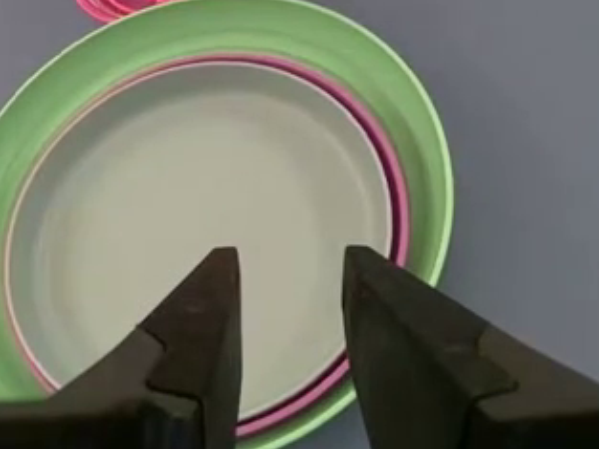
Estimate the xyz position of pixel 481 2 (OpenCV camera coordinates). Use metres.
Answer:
(0.105, -0.129, 0.367)

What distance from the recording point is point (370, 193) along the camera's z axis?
294 millimetres

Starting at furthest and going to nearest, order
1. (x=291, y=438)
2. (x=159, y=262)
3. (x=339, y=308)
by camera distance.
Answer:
(x=159, y=262)
(x=339, y=308)
(x=291, y=438)

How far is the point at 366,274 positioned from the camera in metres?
0.095

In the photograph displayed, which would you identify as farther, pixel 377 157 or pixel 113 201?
pixel 113 201

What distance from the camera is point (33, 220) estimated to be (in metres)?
0.322

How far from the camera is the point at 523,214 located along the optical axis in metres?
0.307

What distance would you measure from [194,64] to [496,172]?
0.555ft

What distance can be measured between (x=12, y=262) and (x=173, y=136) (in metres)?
0.108

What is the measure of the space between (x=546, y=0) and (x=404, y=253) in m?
0.190

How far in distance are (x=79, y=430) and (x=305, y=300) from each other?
254mm

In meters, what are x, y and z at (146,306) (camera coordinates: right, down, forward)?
(-0.075, 0.040, 0.299)

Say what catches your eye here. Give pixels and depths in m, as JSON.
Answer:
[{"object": "purple plate", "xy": [391, 186], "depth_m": 0.286}, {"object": "pale blue-grey plate", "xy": [190, 214], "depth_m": 0.318}]

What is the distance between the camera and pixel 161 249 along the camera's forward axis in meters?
0.311

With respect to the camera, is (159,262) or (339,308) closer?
(339,308)

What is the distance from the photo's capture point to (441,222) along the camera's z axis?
0.886 ft

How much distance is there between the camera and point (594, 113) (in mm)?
325

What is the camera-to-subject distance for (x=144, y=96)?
34.2cm
